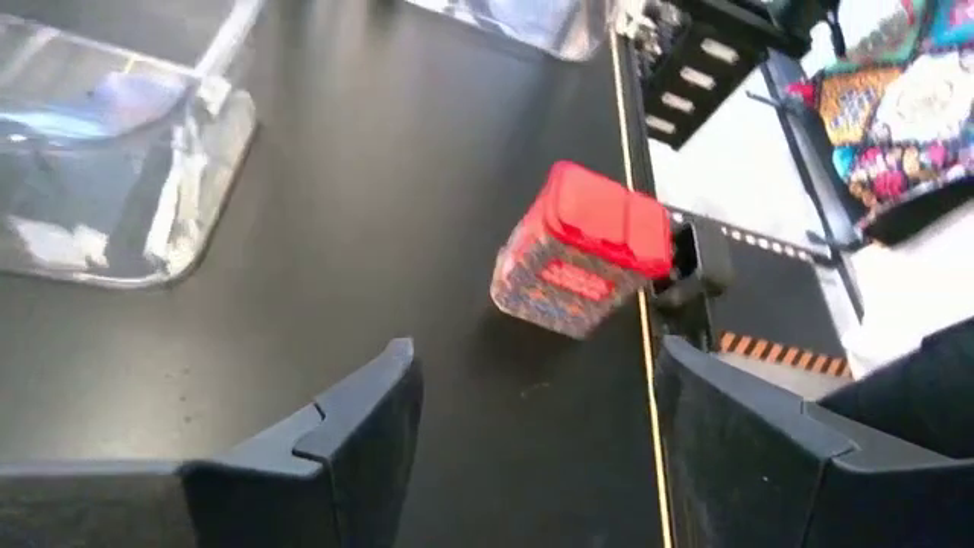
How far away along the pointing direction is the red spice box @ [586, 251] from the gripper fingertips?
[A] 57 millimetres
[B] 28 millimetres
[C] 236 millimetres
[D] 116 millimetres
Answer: [D] 116 millimetres
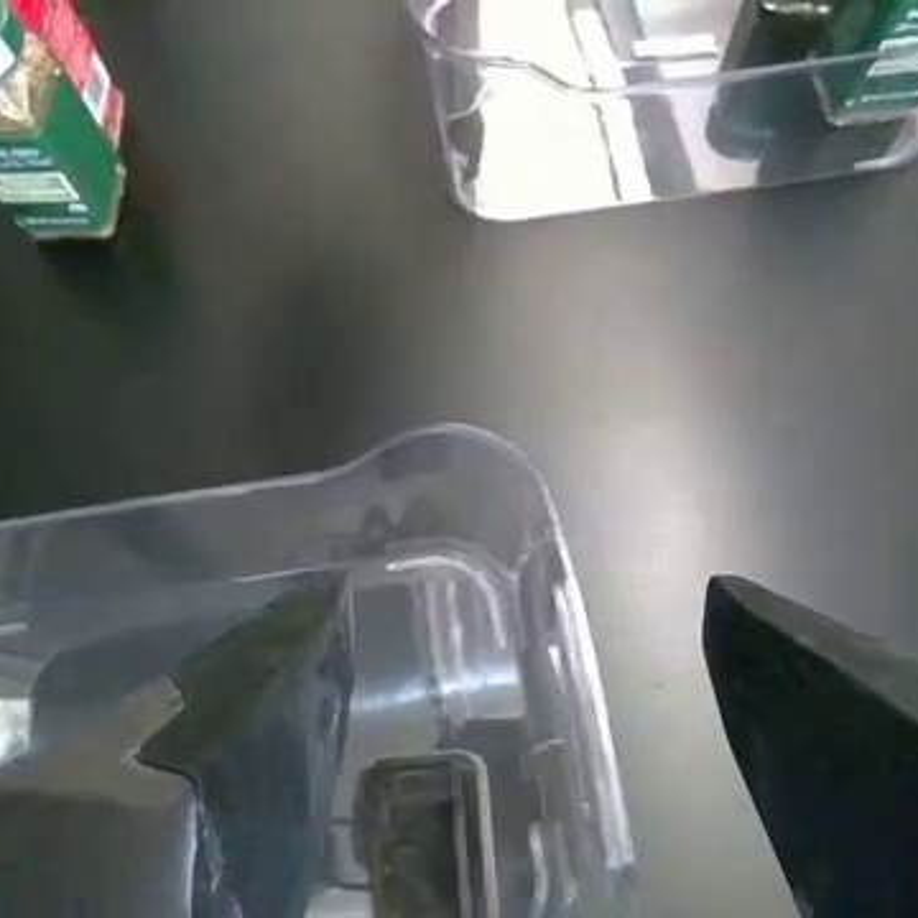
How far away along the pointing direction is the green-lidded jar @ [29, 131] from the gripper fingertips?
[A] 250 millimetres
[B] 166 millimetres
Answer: [A] 250 millimetres
